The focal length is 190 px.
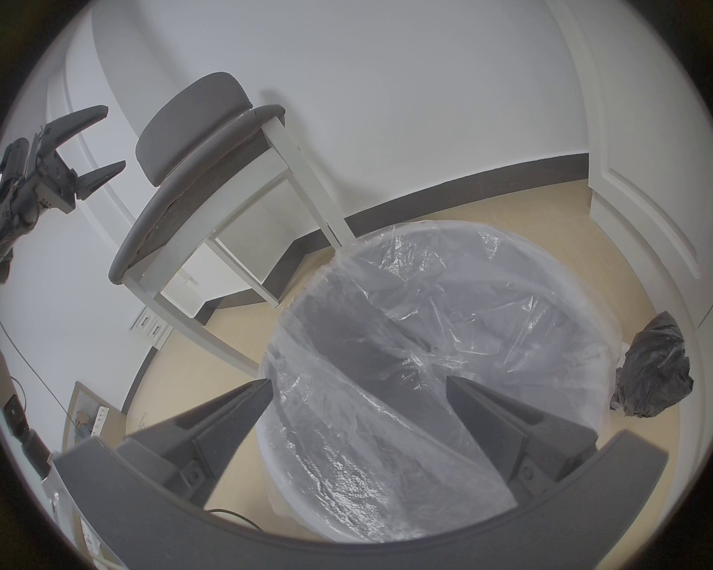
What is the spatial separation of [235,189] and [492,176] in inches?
26.53

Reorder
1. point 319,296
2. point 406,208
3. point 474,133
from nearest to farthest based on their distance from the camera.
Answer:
point 319,296 < point 474,133 < point 406,208

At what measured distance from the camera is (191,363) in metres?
0.844

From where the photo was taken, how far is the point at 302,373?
15.7cm

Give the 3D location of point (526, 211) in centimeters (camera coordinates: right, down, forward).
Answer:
(47.2, -20.7, 40.5)

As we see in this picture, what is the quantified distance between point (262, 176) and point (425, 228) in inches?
8.76

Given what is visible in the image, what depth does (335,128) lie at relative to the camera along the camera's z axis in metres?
0.494

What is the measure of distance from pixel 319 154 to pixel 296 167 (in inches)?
17.42

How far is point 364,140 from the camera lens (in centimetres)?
50.7

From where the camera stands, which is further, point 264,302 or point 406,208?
point 264,302

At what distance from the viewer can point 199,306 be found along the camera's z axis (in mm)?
1053

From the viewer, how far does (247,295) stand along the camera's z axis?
0.827 m

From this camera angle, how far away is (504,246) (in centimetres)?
11.1

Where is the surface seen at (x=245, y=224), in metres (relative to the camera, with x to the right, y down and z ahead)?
(-0.435, -0.239, 0.668)

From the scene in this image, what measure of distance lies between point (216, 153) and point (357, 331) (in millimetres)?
273

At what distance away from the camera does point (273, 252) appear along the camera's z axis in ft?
2.536

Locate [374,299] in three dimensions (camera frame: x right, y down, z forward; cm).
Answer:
(1.8, 1.4, 19.9)

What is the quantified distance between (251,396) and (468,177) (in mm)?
704

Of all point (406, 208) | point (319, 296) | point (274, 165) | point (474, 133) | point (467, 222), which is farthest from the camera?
point (406, 208)

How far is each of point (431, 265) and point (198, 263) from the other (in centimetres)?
107.1

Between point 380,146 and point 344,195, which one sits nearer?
point 380,146

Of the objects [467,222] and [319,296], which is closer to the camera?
[467,222]

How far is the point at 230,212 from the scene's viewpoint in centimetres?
22.9
